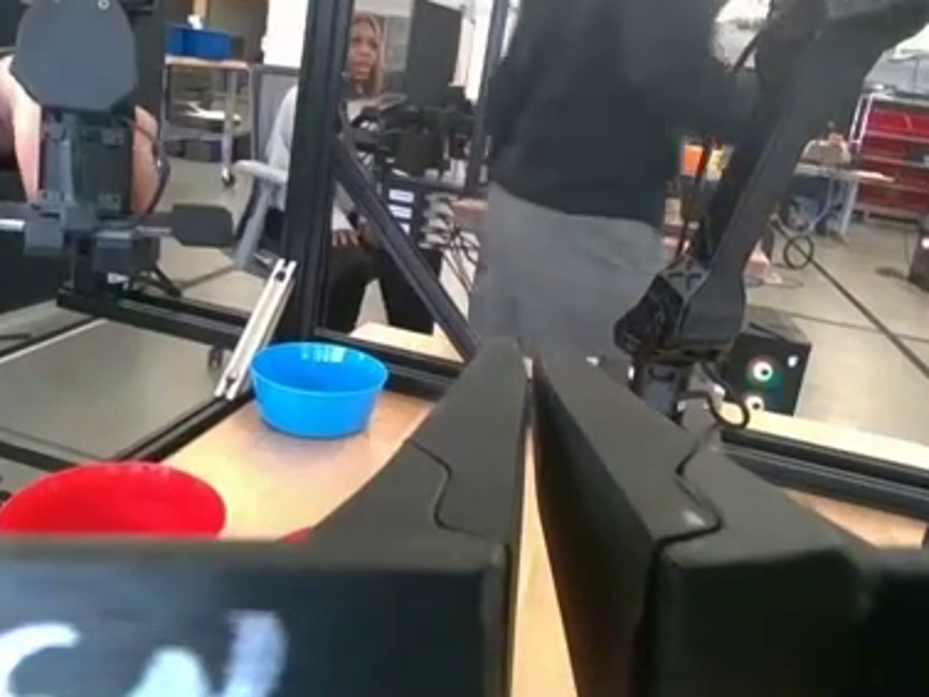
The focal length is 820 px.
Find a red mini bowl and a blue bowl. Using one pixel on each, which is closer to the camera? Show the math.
Red mini bowl: at (99, 498), depth ≈ 42.5 cm
Blue bowl: at (326, 407), depth ≈ 57.9 cm
Compare the depths: 42.5 < 57.9
Answer: red mini bowl
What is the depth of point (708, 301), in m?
0.643
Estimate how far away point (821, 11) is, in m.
0.587
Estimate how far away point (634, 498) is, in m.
0.069
